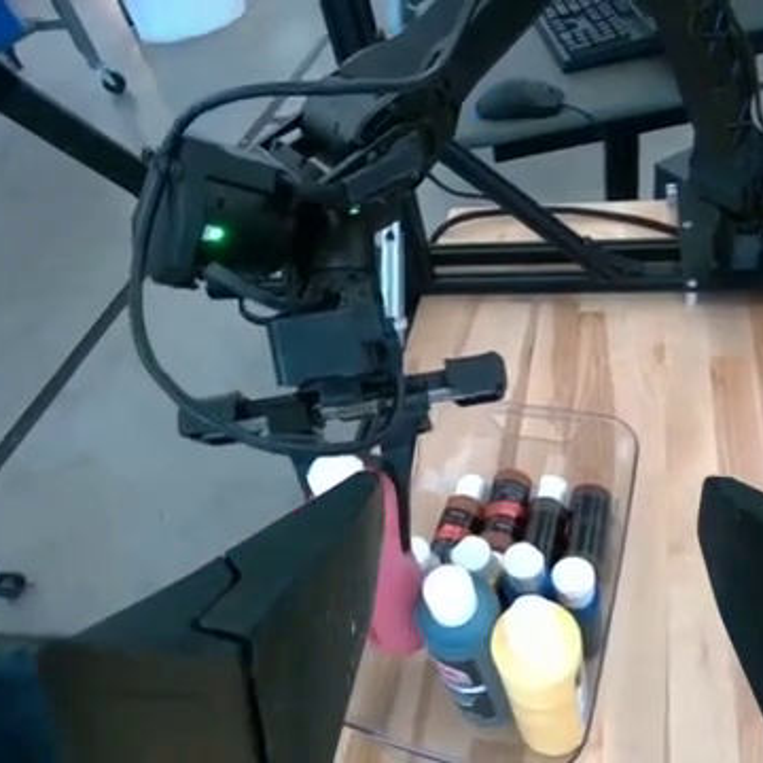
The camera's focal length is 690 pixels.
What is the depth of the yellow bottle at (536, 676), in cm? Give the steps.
Real size ≈ 4.3 cm
Endpoints: (501, 680), (581, 672)
Apparent size = √((581 - 501)² + (680 - 672)²) = 80 px
Depth = focal length × real size / apparent size = 690 × 4.3 / 80 = 37.1 cm
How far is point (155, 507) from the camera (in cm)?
171.8
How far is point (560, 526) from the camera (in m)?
0.547
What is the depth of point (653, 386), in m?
0.670
